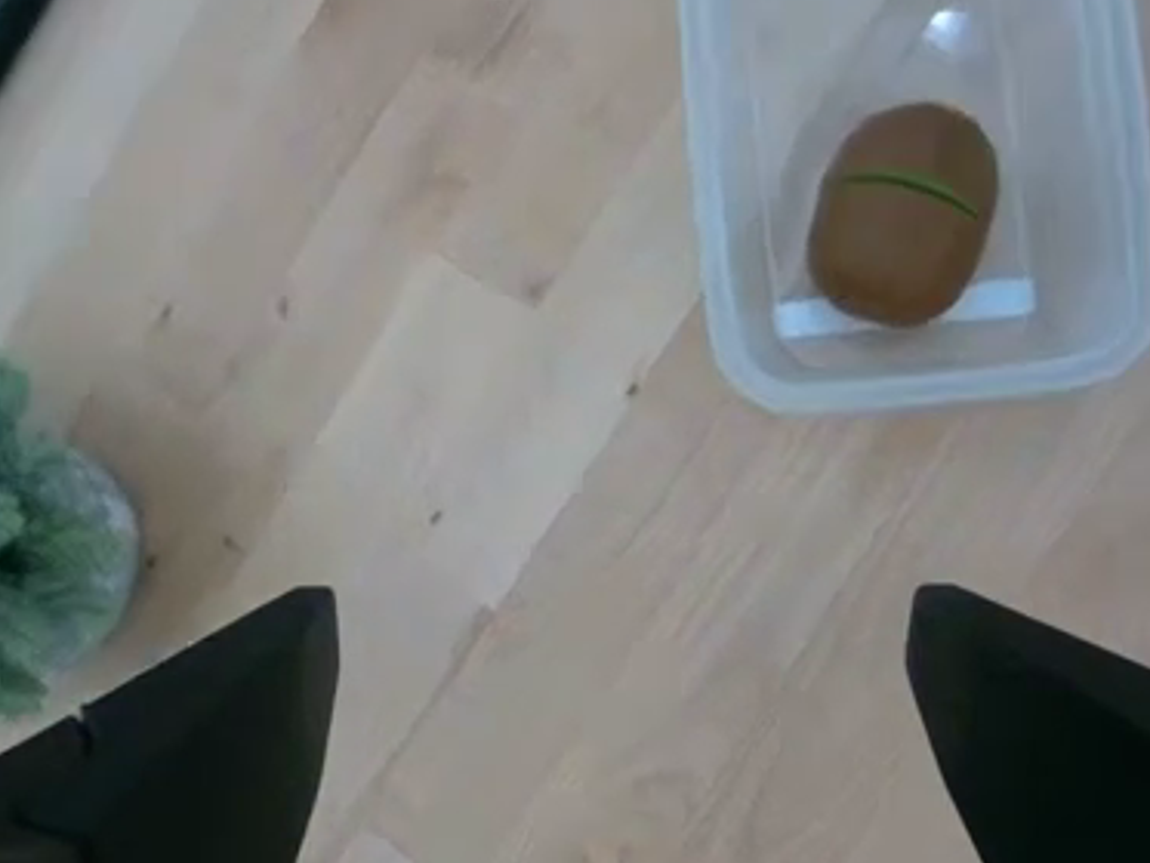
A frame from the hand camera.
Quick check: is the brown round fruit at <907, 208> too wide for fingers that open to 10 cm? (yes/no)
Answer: no
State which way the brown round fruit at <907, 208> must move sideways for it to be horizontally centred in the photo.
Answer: left
